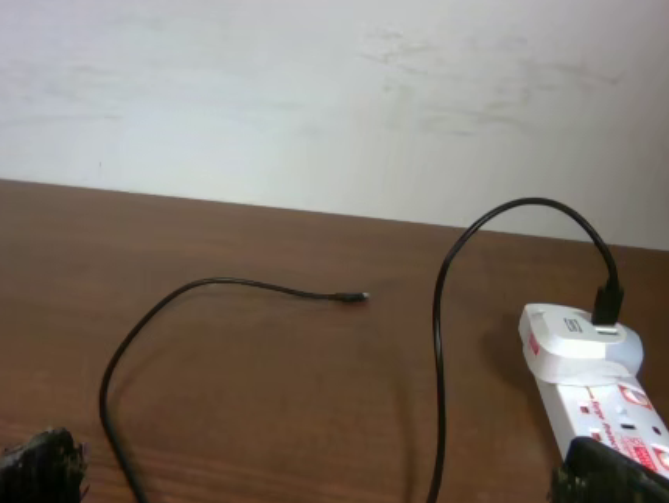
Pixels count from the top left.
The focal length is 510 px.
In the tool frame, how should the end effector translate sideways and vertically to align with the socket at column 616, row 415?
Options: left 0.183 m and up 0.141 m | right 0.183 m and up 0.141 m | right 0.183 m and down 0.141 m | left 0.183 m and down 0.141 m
right 0.183 m and down 0.141 m

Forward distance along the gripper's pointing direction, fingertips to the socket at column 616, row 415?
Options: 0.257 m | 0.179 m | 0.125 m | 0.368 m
0.179 m

